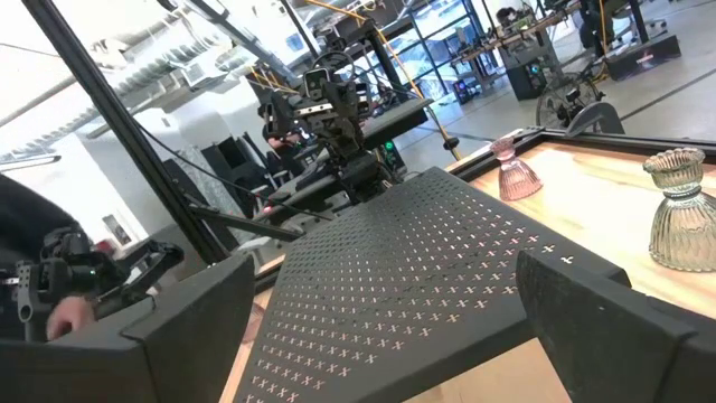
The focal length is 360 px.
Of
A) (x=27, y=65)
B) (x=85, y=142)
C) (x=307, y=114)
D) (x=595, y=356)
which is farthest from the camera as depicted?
(x=85, y=142)

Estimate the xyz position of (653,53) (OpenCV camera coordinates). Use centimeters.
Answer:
(291.6, -146.7, 349.4)

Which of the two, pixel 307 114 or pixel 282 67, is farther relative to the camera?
pixel 282 67

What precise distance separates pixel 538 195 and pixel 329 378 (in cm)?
48.0

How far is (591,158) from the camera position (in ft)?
1.892

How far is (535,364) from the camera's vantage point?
299mm

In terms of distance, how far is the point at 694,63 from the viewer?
3102 mm

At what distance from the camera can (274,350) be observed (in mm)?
247

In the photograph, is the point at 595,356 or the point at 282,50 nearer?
the point at 595,356

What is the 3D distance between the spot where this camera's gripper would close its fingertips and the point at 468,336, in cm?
8.5

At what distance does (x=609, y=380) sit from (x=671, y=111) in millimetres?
3409

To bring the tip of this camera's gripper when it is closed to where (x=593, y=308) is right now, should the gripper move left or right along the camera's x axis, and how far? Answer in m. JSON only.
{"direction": "right", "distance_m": 0.040}

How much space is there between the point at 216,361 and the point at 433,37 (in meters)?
5.351

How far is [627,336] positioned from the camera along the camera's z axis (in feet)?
0.221

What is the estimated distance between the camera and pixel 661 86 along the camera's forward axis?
118.63 inches

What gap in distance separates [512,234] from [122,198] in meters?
4.638

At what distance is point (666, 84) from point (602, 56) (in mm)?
914

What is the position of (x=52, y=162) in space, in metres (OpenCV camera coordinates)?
(-3.176, -0.425, 3.748)

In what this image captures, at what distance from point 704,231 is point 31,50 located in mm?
4413

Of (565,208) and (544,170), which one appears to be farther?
(544,170)

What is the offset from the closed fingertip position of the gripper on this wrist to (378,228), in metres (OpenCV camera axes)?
(0.012, 0.007, 0.250)

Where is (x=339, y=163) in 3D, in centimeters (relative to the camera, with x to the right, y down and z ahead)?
(-3.2, -7.9, 73.1)

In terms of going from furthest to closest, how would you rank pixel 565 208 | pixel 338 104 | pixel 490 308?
pixel 338 104, pixel 565 208, pixel 490 308

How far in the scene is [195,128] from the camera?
15.081ft

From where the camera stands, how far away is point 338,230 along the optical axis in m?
0.422

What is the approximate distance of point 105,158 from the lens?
3.978 metres

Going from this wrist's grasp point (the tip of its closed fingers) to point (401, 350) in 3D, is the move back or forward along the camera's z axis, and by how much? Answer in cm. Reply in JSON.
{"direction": "forward", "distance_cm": 7.4}
